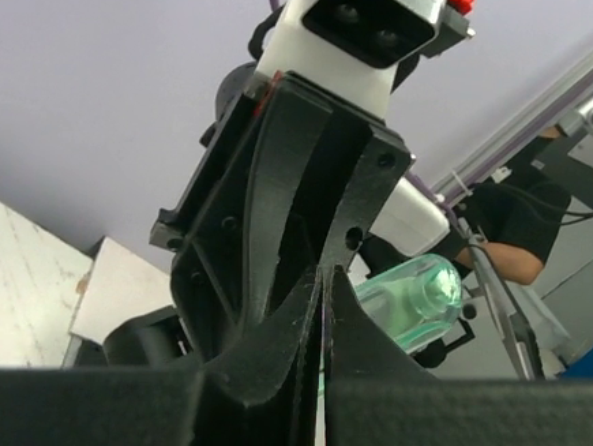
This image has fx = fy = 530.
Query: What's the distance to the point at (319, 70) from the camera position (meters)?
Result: ~0.209 m
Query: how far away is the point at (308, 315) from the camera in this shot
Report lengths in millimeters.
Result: ~107 mm
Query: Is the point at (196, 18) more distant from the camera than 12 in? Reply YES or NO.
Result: YES
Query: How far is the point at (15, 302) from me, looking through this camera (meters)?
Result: ~0.589 m
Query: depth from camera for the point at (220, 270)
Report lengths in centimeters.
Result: ~21.2 cm
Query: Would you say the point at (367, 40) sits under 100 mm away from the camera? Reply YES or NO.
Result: NO
